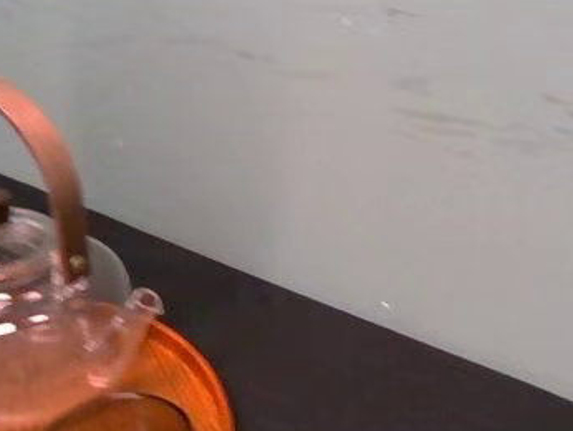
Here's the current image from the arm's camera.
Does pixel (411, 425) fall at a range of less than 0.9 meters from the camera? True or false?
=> true
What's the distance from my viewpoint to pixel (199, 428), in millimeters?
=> 379
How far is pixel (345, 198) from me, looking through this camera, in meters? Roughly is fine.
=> 0.50
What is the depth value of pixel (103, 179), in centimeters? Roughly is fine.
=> 67
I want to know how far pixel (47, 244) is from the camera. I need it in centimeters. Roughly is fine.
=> 38
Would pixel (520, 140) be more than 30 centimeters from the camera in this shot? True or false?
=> true
